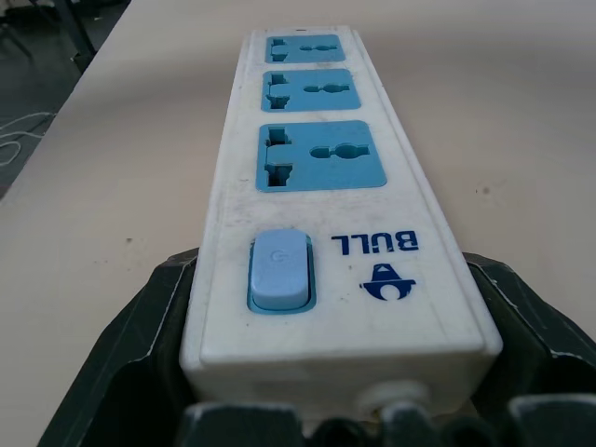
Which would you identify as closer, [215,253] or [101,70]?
[215,253]

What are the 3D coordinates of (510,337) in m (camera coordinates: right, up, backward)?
(0.037, -0.020, -0.063)

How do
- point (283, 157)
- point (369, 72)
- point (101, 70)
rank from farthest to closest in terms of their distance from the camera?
point (101, 70), point (369, 72), point (283, 157)

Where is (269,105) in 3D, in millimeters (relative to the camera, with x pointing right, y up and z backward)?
(-8, 38, -120)

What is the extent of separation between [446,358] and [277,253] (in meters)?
0.034

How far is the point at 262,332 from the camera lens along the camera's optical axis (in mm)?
61

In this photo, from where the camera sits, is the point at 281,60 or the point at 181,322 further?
the point at 281,60

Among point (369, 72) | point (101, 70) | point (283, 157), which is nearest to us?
point (283, 157)

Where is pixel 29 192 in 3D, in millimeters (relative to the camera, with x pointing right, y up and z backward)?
(-117, 14, -161)

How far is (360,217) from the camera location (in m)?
0.079

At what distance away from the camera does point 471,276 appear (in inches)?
2.74

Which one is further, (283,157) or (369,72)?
(369,72)

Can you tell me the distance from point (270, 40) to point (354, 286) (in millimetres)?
135

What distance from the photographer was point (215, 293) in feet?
0.219

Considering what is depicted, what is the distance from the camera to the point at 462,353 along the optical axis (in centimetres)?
6.0

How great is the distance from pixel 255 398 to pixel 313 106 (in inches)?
3.45

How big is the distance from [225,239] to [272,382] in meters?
0.029

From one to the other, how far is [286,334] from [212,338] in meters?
0.012

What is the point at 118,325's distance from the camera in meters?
0.062

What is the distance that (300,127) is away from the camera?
0.109 metres

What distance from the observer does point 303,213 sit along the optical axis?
81mm

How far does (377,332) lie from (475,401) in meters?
0.029

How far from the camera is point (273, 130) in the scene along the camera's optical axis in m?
0.109
